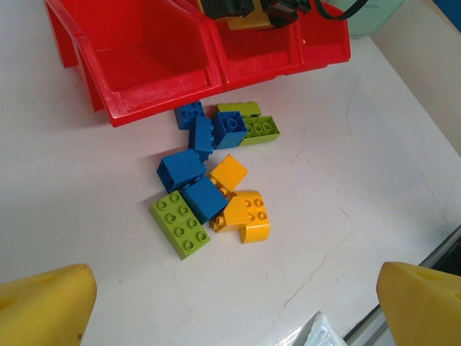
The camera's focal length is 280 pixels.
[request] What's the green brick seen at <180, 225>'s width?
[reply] Approx. 3.5 centimetres.
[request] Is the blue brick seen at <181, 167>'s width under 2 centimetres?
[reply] No.
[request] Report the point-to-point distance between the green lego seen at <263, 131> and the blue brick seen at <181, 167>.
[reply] Approx. 13.6 centimetres.
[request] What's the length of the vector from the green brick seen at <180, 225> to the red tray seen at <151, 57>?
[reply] Approx. 22.8 centimetres.
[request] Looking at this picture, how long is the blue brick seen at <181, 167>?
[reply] Approx. 4.9 centimetres.
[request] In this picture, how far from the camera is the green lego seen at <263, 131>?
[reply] Approx. 38.2 centimetres.
